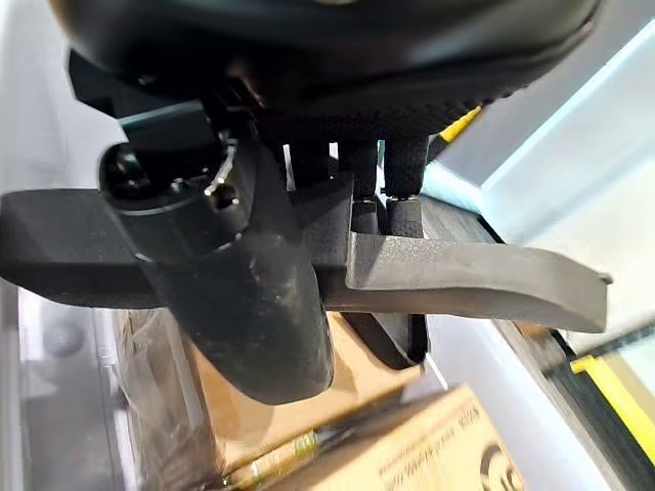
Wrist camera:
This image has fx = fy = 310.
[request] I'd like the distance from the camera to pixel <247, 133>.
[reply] around 0.058 meters
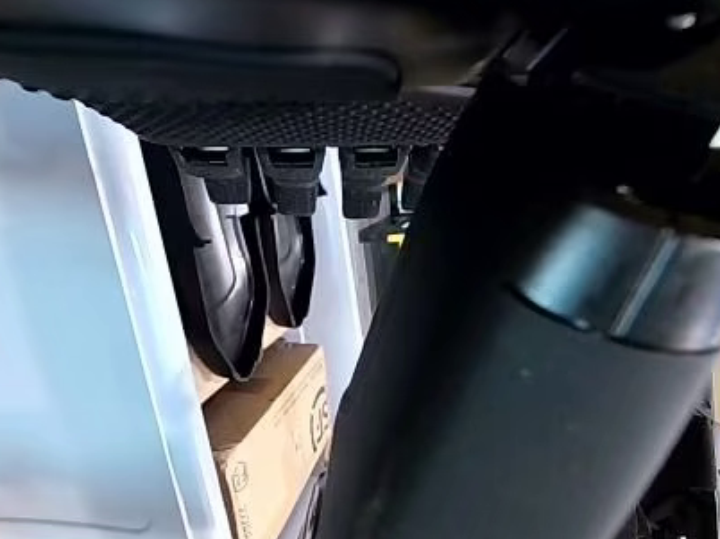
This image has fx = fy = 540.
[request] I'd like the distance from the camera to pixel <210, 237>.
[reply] around 0.490 meters
